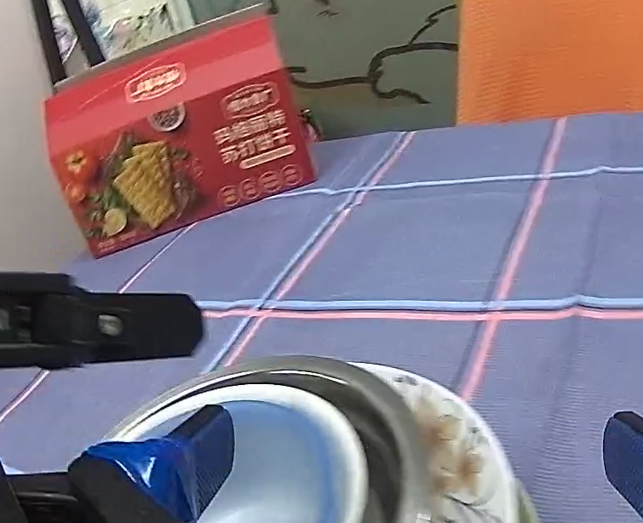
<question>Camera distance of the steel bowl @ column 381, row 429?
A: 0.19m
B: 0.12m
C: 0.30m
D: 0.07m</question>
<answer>A</answer>
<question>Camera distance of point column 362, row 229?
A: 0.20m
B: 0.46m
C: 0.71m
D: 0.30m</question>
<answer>B</answer>
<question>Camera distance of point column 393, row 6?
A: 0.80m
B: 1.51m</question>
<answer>B</answer>
